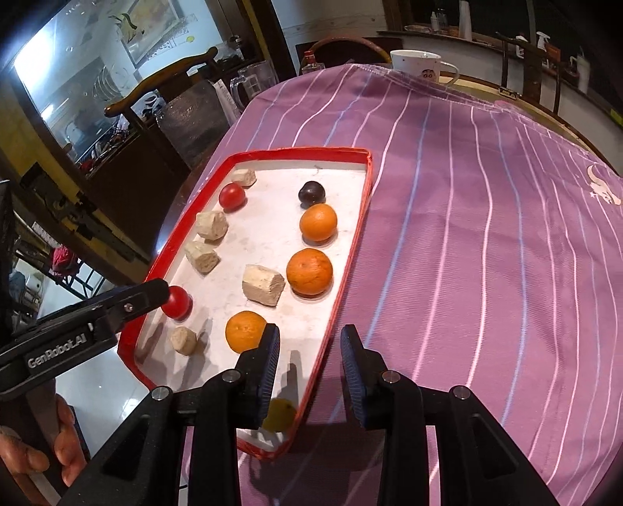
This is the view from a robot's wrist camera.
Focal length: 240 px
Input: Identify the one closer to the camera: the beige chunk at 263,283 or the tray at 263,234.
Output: beige chunk
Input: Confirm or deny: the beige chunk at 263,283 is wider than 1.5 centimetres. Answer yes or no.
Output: Yes
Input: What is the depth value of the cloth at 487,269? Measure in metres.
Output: 0.17
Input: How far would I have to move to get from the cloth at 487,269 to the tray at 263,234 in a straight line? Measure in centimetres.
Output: 22
